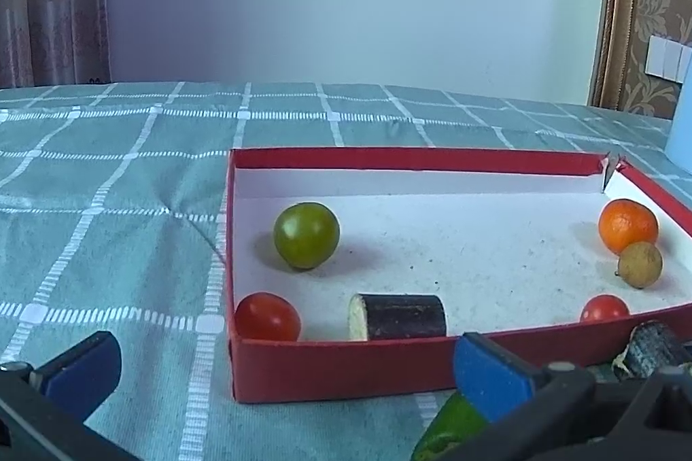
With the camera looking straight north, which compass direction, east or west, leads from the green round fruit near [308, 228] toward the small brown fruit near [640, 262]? east
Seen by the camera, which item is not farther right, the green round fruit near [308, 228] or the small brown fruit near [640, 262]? the green round fruit
